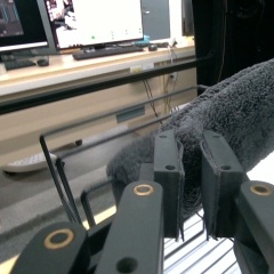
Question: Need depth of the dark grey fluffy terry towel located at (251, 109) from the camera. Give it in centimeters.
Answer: ~14.1 centimeters

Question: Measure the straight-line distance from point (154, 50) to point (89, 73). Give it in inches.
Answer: ~19.1 inches

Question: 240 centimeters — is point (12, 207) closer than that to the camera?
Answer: yes

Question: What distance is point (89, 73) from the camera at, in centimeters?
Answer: ~135.2 centimeters

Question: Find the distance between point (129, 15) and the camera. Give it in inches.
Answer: ~66.3 inches

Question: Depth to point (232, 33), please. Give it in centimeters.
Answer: ~133.8 centimeters

